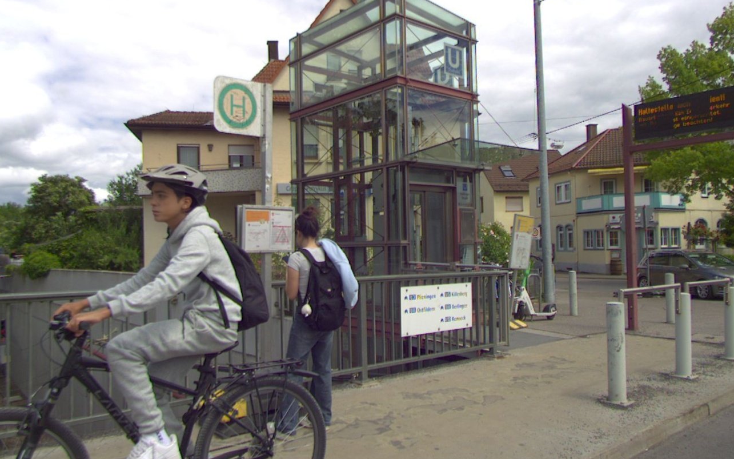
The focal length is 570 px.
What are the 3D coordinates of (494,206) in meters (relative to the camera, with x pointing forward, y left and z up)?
(52.84, -11.69, 2.01)

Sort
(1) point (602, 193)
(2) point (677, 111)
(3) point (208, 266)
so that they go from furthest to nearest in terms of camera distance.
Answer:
(1) point (602, 193) → (2) point (677, 111) → (3) point (208, 266)

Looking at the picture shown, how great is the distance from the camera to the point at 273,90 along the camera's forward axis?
4360 millimetres

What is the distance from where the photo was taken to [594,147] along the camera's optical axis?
4100 centimetres

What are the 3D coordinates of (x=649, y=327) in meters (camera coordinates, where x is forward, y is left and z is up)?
(9.40, -4.55, -1.51)

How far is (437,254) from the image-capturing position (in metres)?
9.95

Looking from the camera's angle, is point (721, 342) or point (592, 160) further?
point (592, 160)

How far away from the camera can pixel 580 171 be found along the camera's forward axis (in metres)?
39.9

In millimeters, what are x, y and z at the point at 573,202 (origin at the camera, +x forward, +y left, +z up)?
(40580, -14446, 1847)

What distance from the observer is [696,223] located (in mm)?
35921

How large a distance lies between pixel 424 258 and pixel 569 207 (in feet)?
117

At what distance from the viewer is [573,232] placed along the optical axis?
41416 millimetres

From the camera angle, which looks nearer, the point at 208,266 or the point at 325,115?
the point at 208,266

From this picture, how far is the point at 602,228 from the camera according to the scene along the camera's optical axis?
125ft

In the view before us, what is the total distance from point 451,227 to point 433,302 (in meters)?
3.39

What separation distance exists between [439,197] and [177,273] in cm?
783

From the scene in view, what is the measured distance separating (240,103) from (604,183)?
39.1 metres

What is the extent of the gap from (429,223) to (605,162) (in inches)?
1329

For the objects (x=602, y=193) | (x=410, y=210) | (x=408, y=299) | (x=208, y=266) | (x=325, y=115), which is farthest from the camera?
(x=602, y=193)

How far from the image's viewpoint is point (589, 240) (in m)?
39.2

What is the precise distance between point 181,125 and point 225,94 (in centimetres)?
2292

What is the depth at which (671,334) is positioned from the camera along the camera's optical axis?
8.68 m

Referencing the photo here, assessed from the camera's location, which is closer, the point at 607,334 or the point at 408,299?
the point at 408,299
